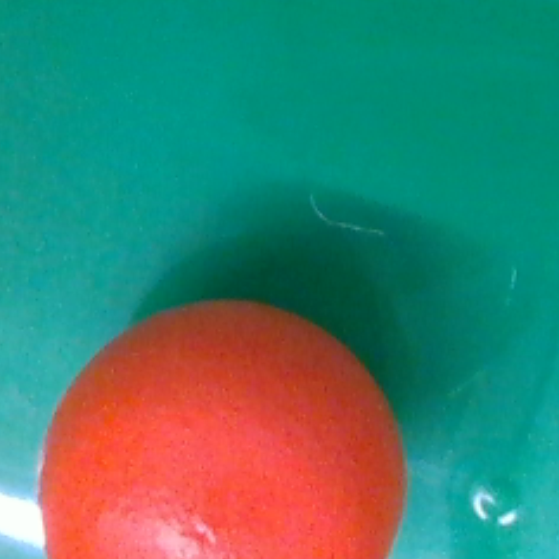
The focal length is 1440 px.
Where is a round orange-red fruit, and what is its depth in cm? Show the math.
Pixel: (226, 474)
Edges: (43, 467), (403, 467)
Span in the image = 403 − 43 = 360 px
True span ≈ 6.9 cm
Distance from the camera = focal length × true span / span in the image = 1440 × 6.9 / 360 = 27.6 cm
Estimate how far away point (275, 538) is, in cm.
26.8
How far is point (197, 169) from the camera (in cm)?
32.6
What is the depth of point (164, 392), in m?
0.27
